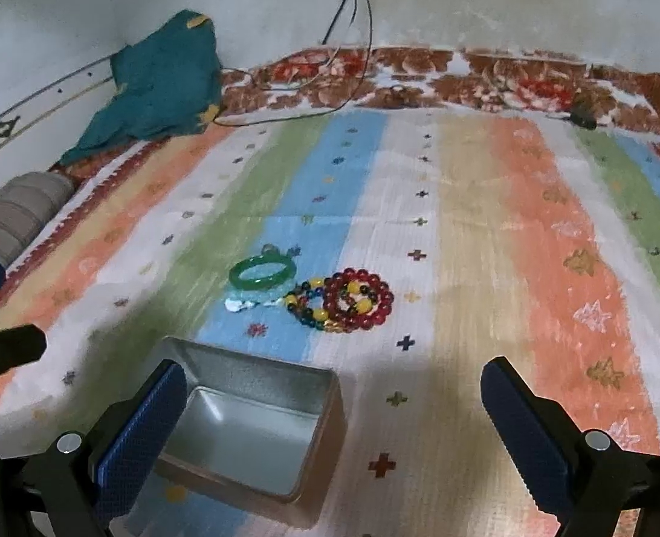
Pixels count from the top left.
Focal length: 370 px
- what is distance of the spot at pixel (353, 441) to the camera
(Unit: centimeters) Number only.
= 24.9
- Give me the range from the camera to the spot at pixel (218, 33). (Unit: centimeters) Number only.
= 100.6
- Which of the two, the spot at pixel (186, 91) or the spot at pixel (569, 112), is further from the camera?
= spot at pixel (186, 91)
